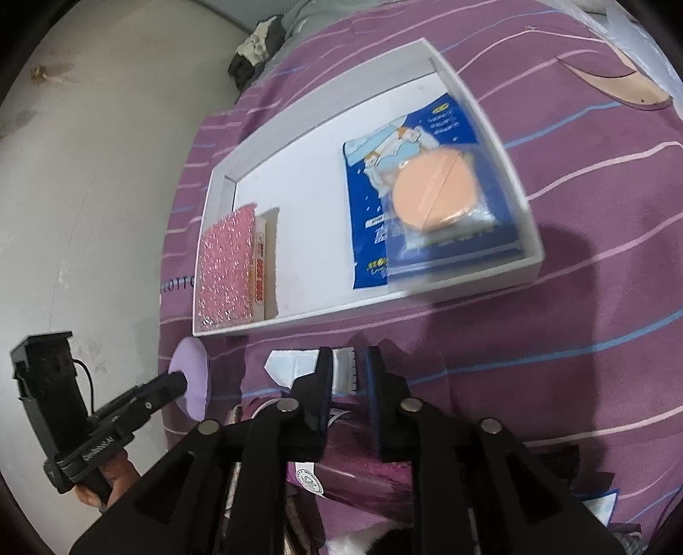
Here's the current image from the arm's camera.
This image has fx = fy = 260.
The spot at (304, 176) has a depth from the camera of 21.5 centimeters.
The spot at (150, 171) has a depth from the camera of 40.5 centimeters.
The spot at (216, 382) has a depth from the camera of 21.2 centimeters.
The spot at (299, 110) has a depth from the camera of 19.9 centimeters.
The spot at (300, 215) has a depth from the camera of 20.7 centimeters.
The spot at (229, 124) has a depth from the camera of 27.8 centimeters.
